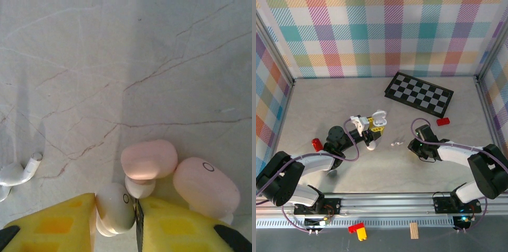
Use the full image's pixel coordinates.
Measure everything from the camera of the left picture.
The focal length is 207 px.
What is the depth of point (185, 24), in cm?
7.0
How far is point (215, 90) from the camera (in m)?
0.070
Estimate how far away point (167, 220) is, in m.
0.068
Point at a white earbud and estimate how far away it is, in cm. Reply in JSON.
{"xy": [115, 207], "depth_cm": 8.4}
